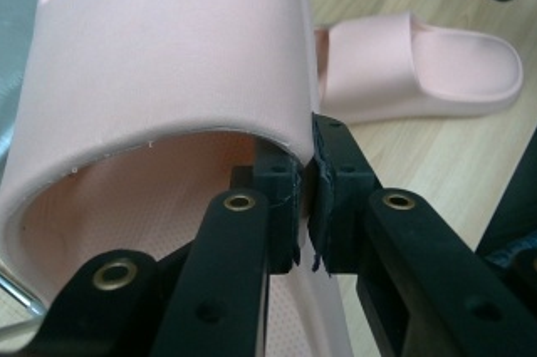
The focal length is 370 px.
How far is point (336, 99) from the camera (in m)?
0.331
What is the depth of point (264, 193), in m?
0.087
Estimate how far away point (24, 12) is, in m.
0.387
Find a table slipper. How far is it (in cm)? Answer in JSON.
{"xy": [403, 67], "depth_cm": 30.5}
